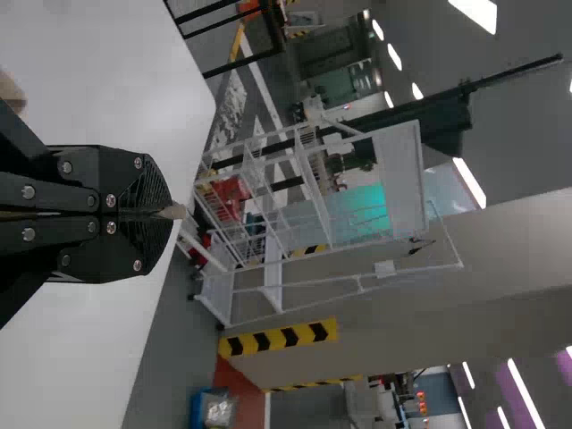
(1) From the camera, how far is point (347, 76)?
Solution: In this image, the depth of point (347, 76) is roughly 9465 mm.
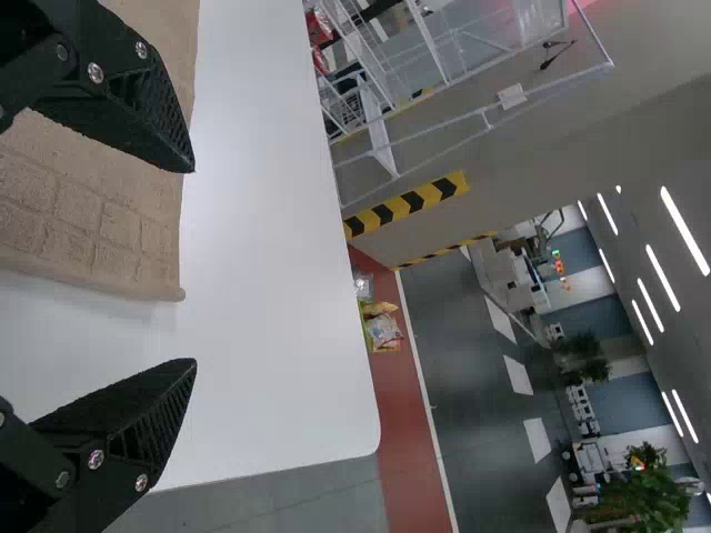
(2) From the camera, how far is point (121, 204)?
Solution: In this image, the depth of point (121, 204) is roughly 296 mm.
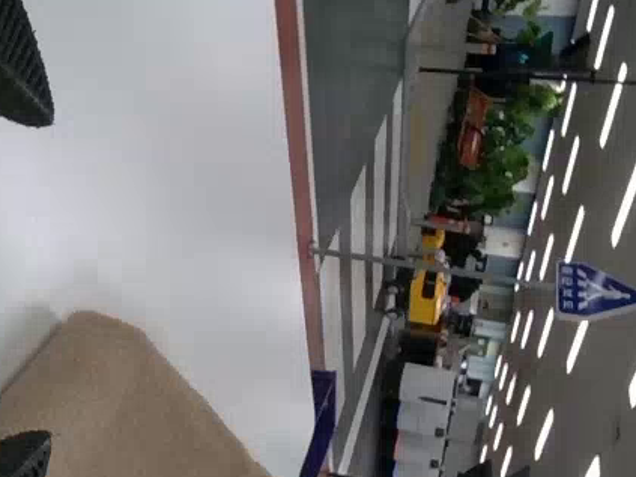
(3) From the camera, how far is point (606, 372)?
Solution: In this image, the depth of point (606, 372) is roughly 6400 mm.
